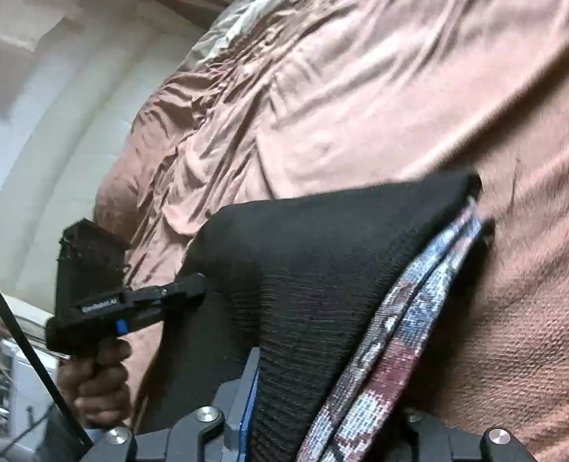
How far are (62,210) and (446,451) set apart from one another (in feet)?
4.79

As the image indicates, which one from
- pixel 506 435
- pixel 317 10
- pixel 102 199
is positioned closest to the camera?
pixel 506 435

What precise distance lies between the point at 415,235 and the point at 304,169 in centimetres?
15.7

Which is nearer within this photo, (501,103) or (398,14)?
(501,103)

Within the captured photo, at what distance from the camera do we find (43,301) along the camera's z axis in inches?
42.73

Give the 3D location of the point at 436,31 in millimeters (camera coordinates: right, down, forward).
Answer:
(104, -152, 179)

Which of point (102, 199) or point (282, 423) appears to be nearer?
point (282, 423)

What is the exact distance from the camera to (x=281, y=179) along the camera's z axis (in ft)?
0.81

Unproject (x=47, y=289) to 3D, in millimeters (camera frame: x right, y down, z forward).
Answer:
(-1054, 206, 1102)

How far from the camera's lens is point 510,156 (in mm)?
106

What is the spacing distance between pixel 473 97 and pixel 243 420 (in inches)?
6.86

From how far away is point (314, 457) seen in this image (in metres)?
0.06

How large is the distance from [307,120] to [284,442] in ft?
0.79

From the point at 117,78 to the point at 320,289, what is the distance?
156.2 centimetres

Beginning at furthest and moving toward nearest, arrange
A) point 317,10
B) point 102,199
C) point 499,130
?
1. point 102,199
2. point 317,10
3. point 499,130

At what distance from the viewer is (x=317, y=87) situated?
10.66 inches

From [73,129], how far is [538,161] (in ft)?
5.00

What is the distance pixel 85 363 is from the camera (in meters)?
0.20

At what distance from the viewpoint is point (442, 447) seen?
5.5cm

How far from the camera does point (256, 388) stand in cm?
9.0

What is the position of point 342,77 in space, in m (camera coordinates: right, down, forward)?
(0.046, -0.132, 0.245)

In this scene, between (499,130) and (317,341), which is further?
(499,130)

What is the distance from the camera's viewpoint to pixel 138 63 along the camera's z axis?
4.126 ft
